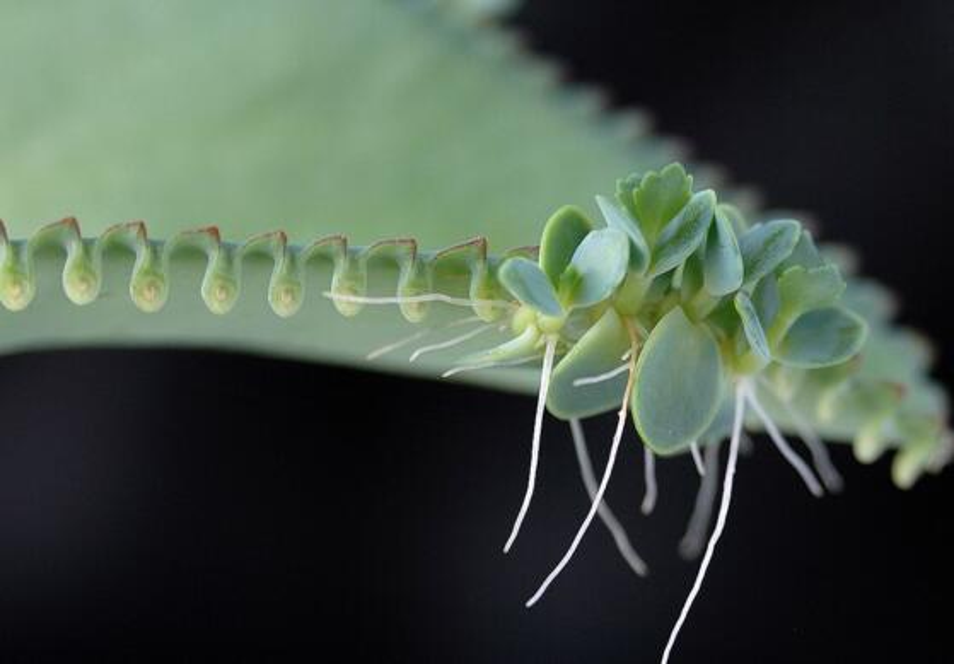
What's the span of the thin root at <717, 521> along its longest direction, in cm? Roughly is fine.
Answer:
2 cm.
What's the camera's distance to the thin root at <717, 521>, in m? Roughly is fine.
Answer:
0.15 m.
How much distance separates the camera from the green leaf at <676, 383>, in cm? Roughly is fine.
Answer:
14 cm.
